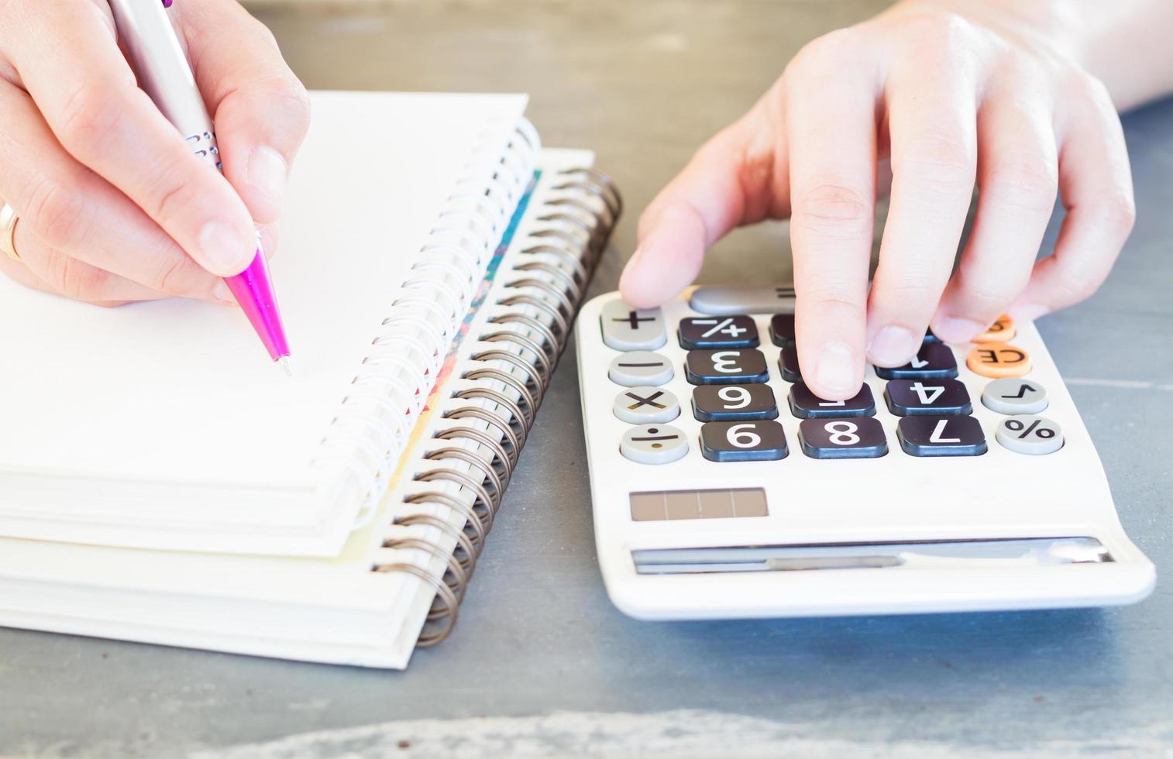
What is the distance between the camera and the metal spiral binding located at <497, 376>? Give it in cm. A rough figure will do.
32

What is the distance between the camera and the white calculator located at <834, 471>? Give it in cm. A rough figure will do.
30

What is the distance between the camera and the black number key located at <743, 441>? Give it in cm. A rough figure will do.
30

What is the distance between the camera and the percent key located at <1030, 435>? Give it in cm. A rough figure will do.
30

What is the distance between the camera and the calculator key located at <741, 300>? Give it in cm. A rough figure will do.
35

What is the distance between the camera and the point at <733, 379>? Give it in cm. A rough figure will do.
33

